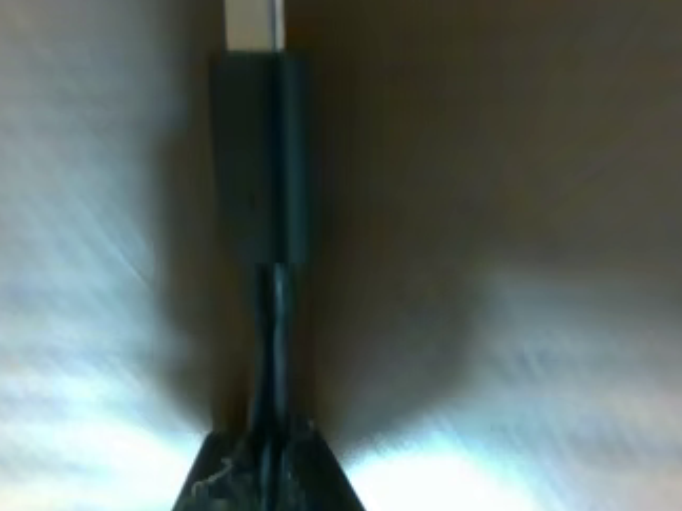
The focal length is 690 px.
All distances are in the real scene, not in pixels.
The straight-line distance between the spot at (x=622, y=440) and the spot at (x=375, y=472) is 32 mm.
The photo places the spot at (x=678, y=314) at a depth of 86 mm.
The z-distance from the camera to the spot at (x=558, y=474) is 96 mm.
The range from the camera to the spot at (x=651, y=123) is 77 mm.
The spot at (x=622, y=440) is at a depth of 93 mm.
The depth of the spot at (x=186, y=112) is 78 mm.
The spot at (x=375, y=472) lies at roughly 97 mm from the camera.
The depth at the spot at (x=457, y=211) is 81 mm.
